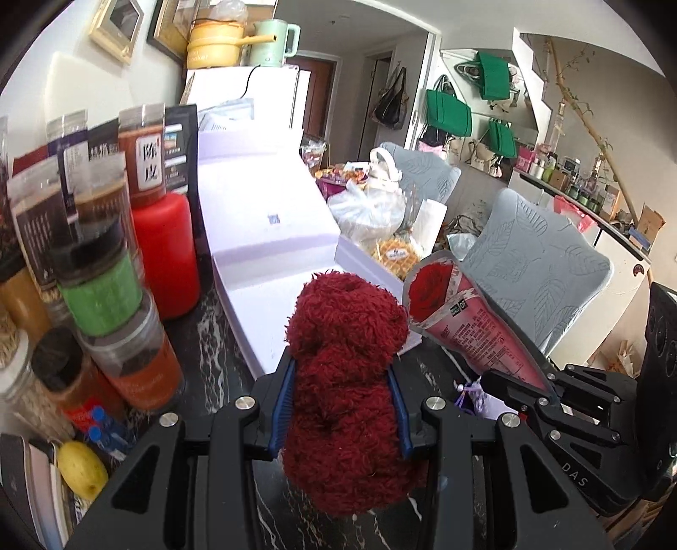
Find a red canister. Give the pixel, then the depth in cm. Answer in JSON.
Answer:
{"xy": [166, 254], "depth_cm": 25.2}

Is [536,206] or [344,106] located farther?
[344,106]

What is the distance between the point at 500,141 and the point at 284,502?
8.941 feet

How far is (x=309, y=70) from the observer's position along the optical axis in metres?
2.794

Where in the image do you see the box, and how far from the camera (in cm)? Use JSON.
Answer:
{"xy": [271, 237], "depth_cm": 38.3}

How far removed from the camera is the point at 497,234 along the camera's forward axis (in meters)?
0.670

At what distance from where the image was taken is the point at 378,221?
1.446 ft

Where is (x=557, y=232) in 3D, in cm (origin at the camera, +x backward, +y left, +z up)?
(-53.0, -62.9, 15.4)

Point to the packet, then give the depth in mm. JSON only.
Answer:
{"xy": [464, 320], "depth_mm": 160}

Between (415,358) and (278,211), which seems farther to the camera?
(278,211)

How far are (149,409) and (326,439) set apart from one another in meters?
0.216

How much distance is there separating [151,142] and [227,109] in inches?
15.97

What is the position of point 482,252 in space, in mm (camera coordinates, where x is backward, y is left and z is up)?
(-708, -446, 105)

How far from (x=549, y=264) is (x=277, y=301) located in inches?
27.10

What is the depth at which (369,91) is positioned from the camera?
2.481 meters

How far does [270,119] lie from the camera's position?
872 millimetres

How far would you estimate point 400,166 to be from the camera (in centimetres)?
90.5

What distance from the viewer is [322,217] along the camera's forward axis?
1.457ft

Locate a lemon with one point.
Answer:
(82, 468)

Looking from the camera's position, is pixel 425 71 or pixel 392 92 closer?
pixel 425 71

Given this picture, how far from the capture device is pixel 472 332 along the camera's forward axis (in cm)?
15.7
